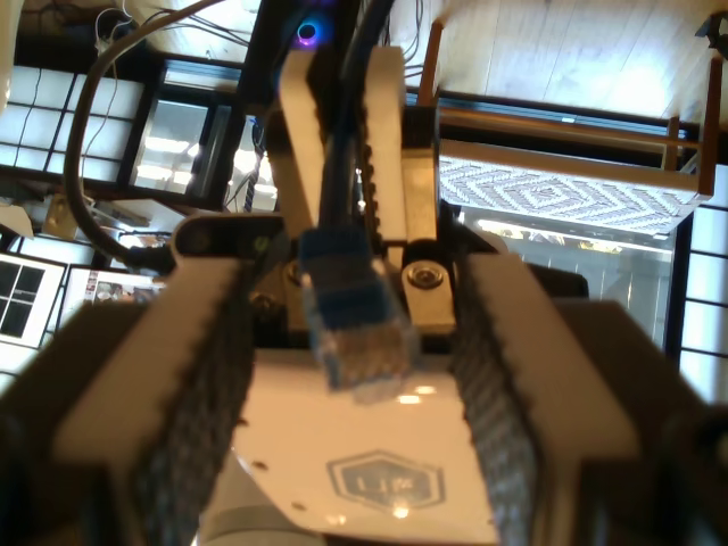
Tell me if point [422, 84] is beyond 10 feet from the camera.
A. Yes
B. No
B
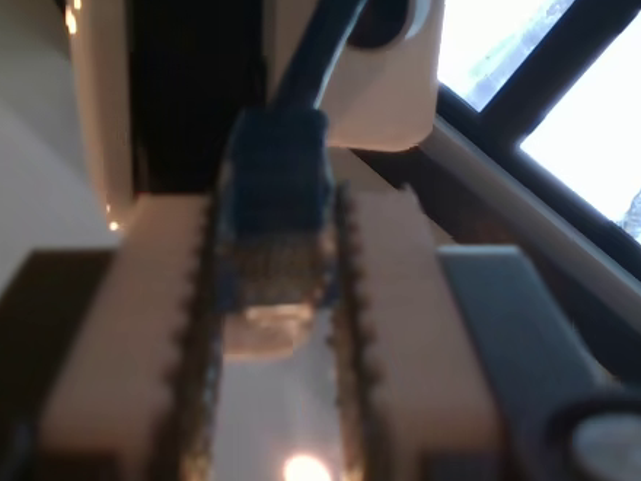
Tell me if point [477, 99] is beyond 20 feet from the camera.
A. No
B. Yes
A
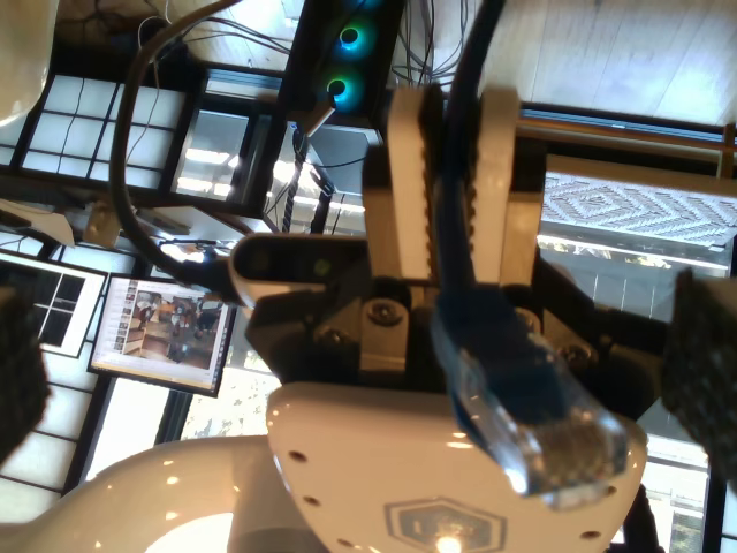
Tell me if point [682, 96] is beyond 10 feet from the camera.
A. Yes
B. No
B
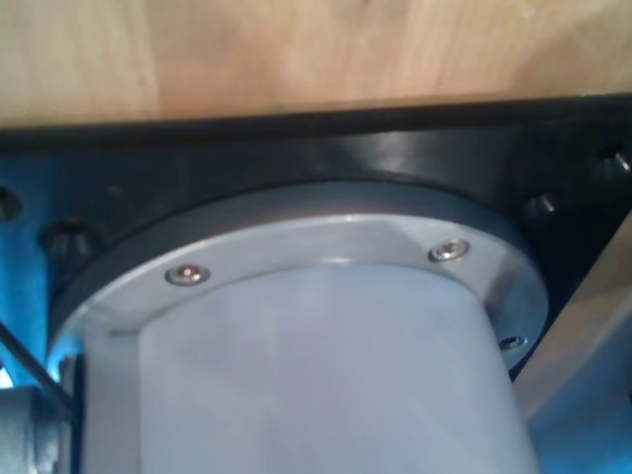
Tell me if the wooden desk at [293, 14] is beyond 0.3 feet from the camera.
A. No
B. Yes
B
